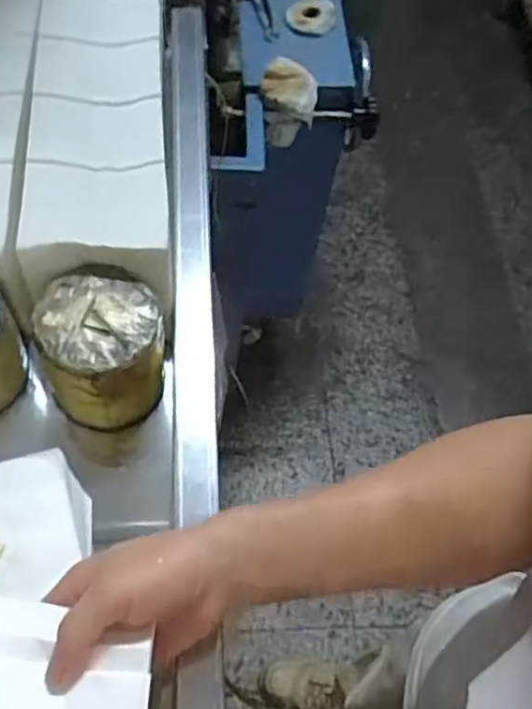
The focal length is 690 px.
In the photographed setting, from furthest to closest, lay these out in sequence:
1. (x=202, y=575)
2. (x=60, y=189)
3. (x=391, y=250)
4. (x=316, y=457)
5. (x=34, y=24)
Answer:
(x=391, y=250)
(x=316, y=457)
(x=34, y=24)
(x=60, y=189)
(x=202, y=575)

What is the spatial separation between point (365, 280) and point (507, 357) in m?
0.42

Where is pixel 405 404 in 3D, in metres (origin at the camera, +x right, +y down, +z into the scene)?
(0.336, 0.123, 1.719)

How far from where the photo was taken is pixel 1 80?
1.992 ft

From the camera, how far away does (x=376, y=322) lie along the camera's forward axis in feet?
6.06

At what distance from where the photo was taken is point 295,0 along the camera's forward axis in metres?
1.15

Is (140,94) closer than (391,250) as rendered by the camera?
Yes

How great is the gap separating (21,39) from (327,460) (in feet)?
3.88

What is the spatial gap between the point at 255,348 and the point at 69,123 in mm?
1132

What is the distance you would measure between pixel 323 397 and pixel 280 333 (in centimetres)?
18.9

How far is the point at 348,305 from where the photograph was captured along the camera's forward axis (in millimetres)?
1843

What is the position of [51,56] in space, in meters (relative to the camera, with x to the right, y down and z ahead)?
(-0.191, -0.264, 0.614)

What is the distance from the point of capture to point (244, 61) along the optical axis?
3.441 feet

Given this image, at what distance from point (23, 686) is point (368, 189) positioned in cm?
181.7

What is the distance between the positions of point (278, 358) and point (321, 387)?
0.13m

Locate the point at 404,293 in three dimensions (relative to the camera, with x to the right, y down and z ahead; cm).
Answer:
(36.9, -16.1, 191.4)

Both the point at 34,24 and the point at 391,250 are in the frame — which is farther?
the point at 391,250

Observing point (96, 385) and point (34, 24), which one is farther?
point (34, 24)

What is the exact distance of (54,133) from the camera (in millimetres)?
572

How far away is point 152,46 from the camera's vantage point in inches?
25.29

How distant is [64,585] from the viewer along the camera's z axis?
0.39 meters

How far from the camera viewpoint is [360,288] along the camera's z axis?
6.156 feet

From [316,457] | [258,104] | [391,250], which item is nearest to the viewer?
[258,104]
